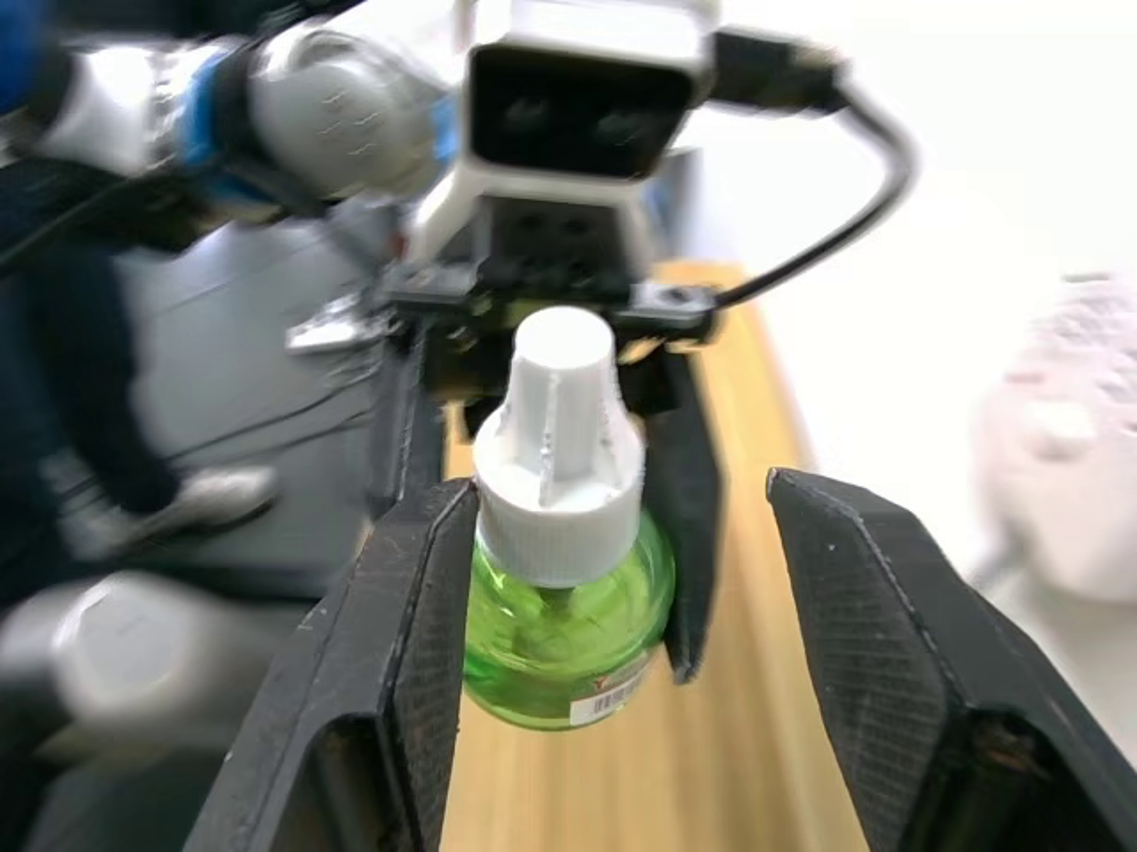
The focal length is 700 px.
### For a two-finger grasp, how wide is the white cap at (558, 453) (inches)?
1.0 inches

### Measure the white cap at (558, 453) for me, longest side.
A. 0.8 inches B. 1.7 inches C. 2.6 inches D. 1.2 inches
B

### Measure how far the small green bottle at (574, 568) and the white cap at (558, 453) are from each other.
A. 1.4 inches B. 0.8 inches C. 2.5 inches D. 4.5 inches
B

### What distance is the small green bottle at (574, 568) from the camera at?
A. 6.7 inches B. 10.3 inches C. 4.3 inches D. 15.8 inches
C

